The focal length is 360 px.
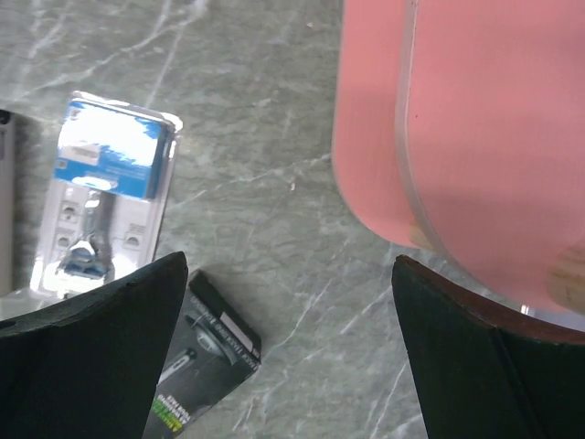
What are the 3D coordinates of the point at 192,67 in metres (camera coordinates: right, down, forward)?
(-0.099, -0.139, 0.331)

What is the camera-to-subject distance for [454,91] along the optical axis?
0.156m

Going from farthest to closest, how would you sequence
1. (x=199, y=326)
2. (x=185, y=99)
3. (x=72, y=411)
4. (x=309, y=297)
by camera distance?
(x=309, y=297), (x=185, y=99), (x=199, y=326), (x=72, y=411)

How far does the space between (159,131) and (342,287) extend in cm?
22.7

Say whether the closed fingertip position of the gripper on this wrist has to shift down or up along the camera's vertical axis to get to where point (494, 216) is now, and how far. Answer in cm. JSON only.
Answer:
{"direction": "up", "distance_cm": 1.9}

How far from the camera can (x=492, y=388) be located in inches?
2.81

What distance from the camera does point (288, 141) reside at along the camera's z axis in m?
0.345

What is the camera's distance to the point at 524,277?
16.7 cm

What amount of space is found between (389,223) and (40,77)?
0.343 meters

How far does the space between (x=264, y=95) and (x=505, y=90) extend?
22.8 centimetres

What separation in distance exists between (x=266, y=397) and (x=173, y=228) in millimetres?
196

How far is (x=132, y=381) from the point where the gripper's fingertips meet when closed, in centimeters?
6.9

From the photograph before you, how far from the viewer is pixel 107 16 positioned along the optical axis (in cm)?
32.1

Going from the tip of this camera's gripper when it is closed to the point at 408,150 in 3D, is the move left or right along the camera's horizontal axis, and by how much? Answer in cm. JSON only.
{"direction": "right", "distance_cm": 5.3}

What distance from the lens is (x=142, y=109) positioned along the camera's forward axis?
0.330 m

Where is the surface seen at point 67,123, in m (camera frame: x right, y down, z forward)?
(-0.200, -0.081, 0.306)

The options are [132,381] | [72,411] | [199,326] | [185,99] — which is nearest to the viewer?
[72,411]

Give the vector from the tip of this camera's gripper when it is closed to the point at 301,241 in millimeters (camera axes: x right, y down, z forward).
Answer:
(7, 5, 206)

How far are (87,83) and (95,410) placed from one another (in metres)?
0.326

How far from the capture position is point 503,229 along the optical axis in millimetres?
164

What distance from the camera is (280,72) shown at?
33.8cm

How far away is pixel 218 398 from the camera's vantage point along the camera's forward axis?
1.006 feet

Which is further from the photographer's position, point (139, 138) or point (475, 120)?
point (139, 138)

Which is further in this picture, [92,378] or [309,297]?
[309,297]

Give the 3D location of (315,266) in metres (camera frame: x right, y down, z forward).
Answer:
(0.016, 0.049, 0.359)

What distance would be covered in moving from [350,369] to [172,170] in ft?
0.882
